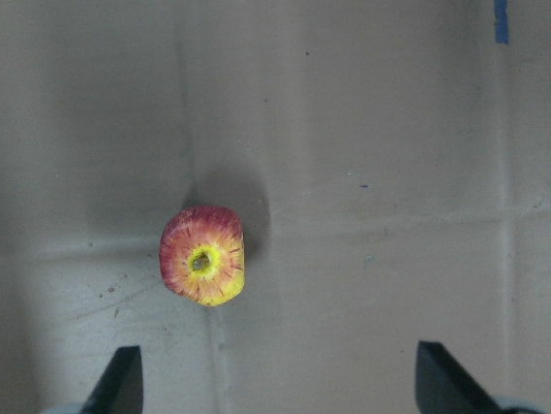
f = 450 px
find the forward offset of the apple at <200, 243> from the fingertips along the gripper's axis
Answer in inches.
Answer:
5.4
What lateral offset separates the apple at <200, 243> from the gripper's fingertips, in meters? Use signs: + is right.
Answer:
-0.041
